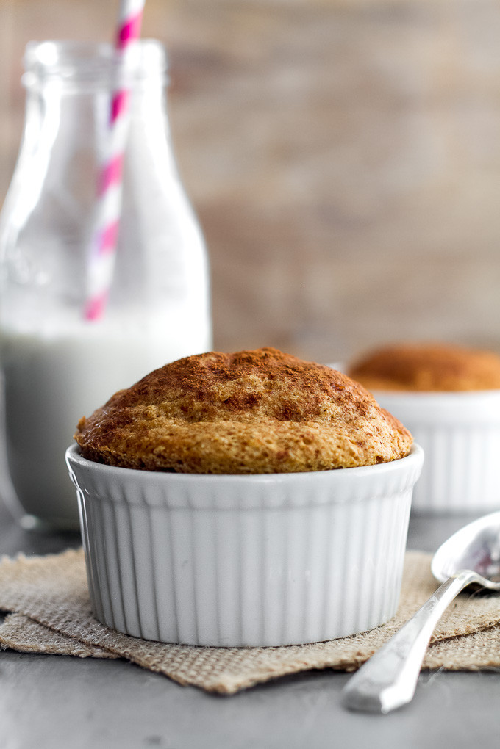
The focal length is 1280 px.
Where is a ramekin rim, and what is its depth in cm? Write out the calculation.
Pixel: (248, 478)
Edges: (68, 465), (422, 460)
Span in pixels = sqrt((422 - 68)**2 + (465 - 460)**2) = 354 px
Actual span ~ 9.2 cm
Depth = focal length * actual span / span in pixels = 1280 * 9.2 / 354 = 33.3 cm
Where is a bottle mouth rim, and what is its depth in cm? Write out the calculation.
Pixel: (91, 62)
Edges: (24, 63), (166, 60)
Span in pixels = sqrt((166 - 24)**2 + (63 - 60)**2) = 142 px
Actual span ~ 5.1 cm
Depth = focal length * actual span / span in pixels = 1280 * 5.1 / 142 = 46.0 cm
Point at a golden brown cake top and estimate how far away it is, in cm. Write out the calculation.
Pixel: (243, 417)
Edges: (81, 420), (395, 420)
Span in pixels = 395 - 81 = 314 px
Actual span ~ 8.3 cm
Depth = focal length * actual span / span in pixels = 1280 * 8.3 / 314 = 33.8 cm
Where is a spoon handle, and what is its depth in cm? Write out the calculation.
Pixel: (401, 656)
Edges: (359, 709), (467, 570)
Span in pixels = sqrt((467 - 359)**2 + (709 - 570)**2) = 176 px
Actual span ~ 4.1 cm
Depth = focal length * actual span / span in pixels = 1280 * 4.1 / 176 = 29.8 cm
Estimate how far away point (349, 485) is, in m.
0.327
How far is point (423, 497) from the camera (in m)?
0.497
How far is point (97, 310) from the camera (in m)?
0.458
